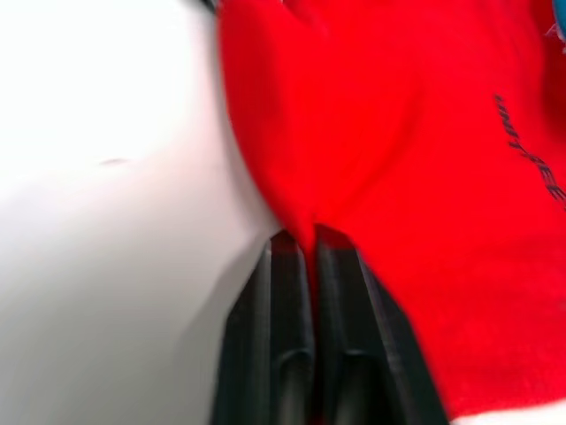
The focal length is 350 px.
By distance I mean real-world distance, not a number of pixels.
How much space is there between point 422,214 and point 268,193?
54 mm

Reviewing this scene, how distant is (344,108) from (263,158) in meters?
0.038

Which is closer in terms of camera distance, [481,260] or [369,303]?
[369,303]

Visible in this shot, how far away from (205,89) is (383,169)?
0.064 meters

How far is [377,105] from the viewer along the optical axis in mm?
127

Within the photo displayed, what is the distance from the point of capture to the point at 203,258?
91mm

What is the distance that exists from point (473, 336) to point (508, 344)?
0.011m

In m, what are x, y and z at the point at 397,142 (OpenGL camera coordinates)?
(0.041, 0.024, -0.125)

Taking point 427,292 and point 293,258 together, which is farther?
point 427,292

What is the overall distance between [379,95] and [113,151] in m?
0.094

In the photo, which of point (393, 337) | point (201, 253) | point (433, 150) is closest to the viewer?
point (393, 337)

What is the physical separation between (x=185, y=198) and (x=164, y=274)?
2.2 centimetres

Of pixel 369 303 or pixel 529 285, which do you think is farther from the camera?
pixel 529 285

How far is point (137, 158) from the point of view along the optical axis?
0.319ft

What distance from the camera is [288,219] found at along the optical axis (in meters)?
0.092

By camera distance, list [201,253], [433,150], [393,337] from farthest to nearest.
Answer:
1. [433,150]
2. [201,253]
3. [393,337]

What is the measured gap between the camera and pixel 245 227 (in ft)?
0.318

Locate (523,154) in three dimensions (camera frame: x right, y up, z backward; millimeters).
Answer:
(111, 25, -159)

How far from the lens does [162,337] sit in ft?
0.262

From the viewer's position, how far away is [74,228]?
0.277 ft

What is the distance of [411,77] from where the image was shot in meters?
0.144

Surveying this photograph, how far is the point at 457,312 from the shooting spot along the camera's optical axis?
0.339ft

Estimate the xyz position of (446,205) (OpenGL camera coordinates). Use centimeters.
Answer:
(5.7, 0.1, -12.2)
